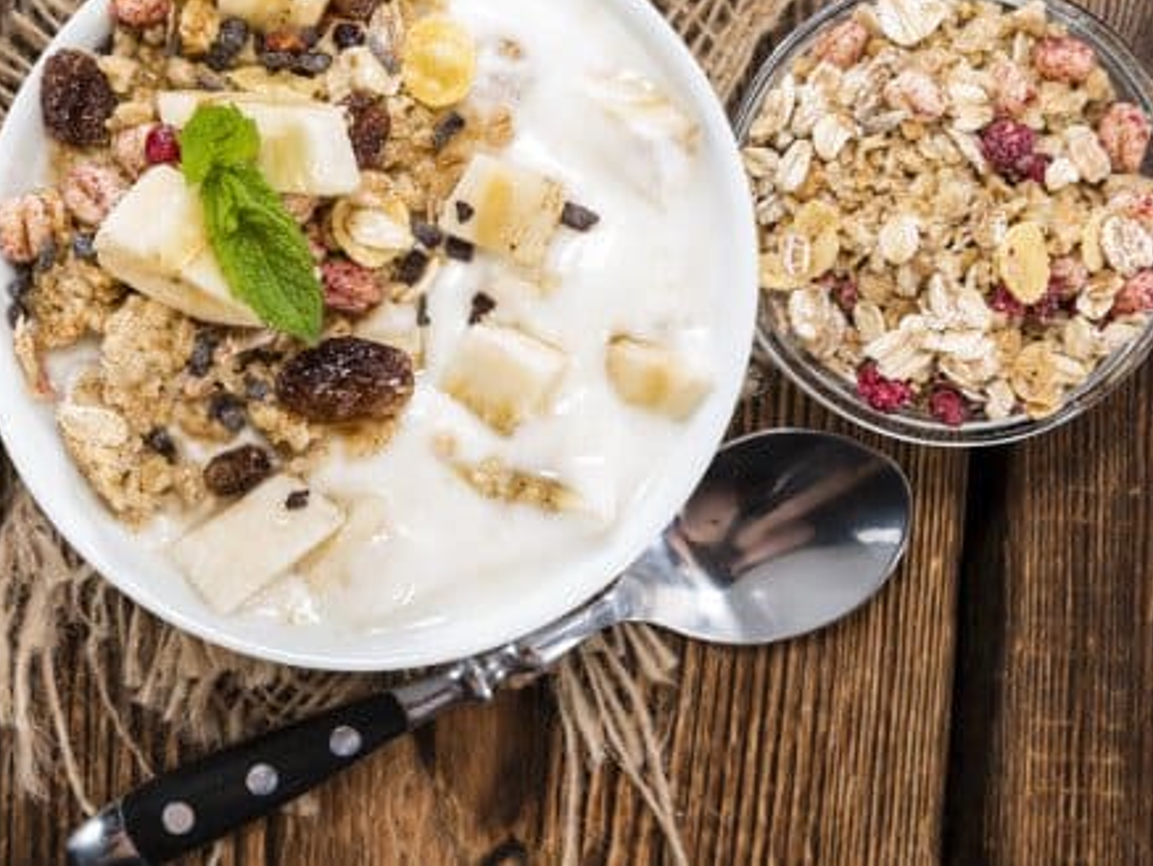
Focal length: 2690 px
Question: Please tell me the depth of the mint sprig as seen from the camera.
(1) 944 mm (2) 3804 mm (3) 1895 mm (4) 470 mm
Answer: (4) 470 mm

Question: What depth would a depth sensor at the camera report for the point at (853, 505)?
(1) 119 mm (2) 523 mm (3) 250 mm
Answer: (2) 523 mm

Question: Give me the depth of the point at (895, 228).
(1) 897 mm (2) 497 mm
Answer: (2) 497 mm

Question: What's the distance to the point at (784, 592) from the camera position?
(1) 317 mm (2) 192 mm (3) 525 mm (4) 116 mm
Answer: (3) 525 mm

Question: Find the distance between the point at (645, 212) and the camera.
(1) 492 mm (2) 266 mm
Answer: (1) 492 mm

